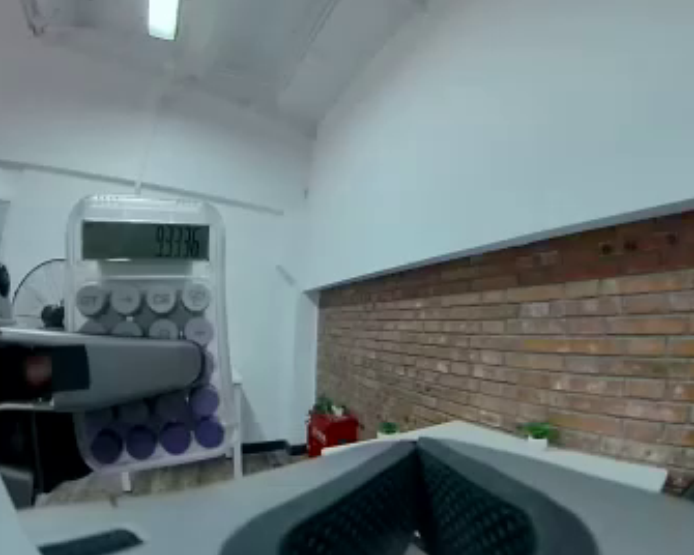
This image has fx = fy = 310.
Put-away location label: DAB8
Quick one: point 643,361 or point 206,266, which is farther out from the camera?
point 643,361
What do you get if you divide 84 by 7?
12
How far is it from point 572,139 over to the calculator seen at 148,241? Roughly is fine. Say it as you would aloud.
ninety-nine centimetres
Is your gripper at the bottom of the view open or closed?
My gripper looks closed, with the tips of its two fingers together.
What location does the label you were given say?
The label gives the location as DAB8.
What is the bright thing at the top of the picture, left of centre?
A ceiling light
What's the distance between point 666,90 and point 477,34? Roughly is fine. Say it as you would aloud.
ninety-three centimetres
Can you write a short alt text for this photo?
A calculator with round keys is held up in a white room with a brick wall section.
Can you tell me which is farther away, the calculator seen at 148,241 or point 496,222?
point 496,222
